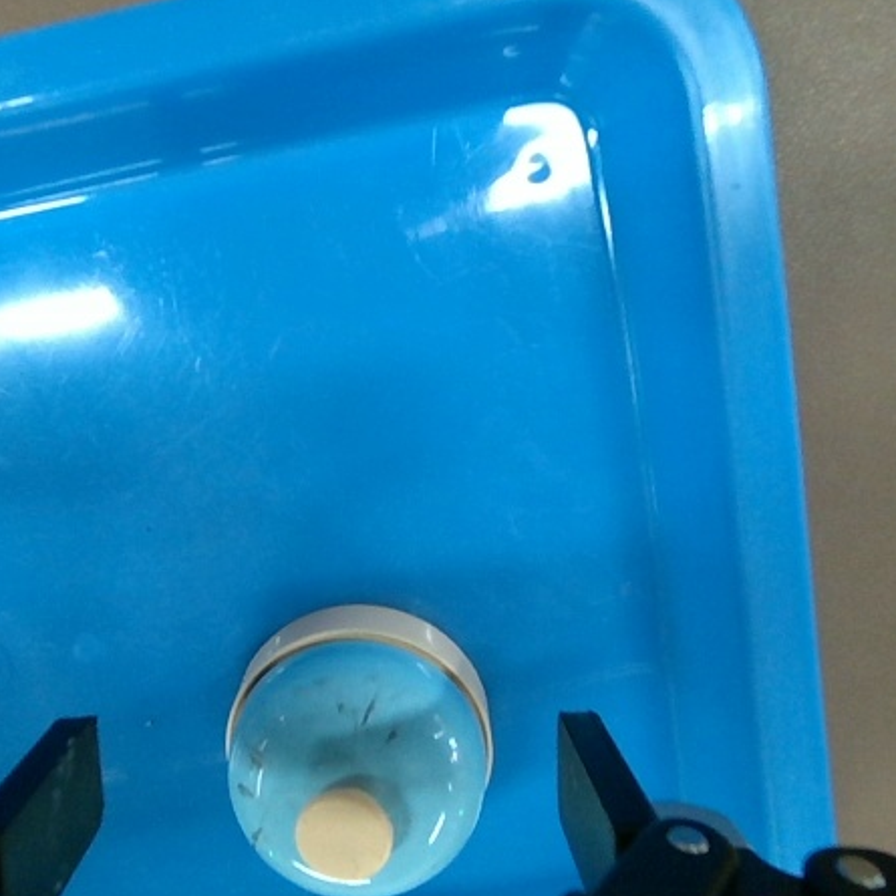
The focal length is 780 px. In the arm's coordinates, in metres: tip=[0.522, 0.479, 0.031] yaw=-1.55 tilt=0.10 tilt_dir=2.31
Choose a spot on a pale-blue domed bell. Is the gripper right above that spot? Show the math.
Pale-blue domed bell: at (363, 750)
Where the gripper would land: (328, 727)
Offset right in the image ≈ 0.008 m
Offset up in the image ≈ -0.003 m
Image right, in the arm's axes = (cos(yaw), sin(yaw)) = (cos(-1.55), sin(-1.55)) = (0.021, -1.000)
Image up, in the arm's axes = (-sin(yaw), cos(yaw)) = (1.000, 0.021)
Move = offset right × image right + offset up × image up = 0.008 × (0.021, -1.000) + (-0.003) × (1.000, 0.021) = (-0.003, -0.008) m
New position = tip + move = (0.522, 0.479) + (-0.003, -0.008) = (0.519, 0.471) m
Length of the move = √((-0.003)² + (-0.008)²) = 0.009 m
Lined up (within 0.02 m)? 0.009 < 0.02, so yes
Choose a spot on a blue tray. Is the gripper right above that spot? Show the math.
Blue tray: at (737, 363)
Where the gripper would land: (328, 727)
Offset right in the image ≈ 0.080 m
Offset up in the image ≈ 0.075 m
Image right, in the arm's axes = (cos(yaw), sin(yaw)) = (cos(-1.55), sin(-1.55)) = (0.021, -1.000)
Image up, in the arm's axes = (-sin(yaw), cos(yaw)) = (1.000, 0.021)
Move = offset right × image right + offset up × image up = 0.080 × (0.021, -1.000) + 0.075 × (1.000, 0.021) = (0.077, -0.078) m
New position = tip + move = (0.522, 0.479) + (0.077, -0.078) = (0.599, 0.401) m
Length of the move = √(0.077² + (-0.078)²) = 0.110 m
Lined up (within 0.02 m)? 0.110 ≥ 0.02, so no
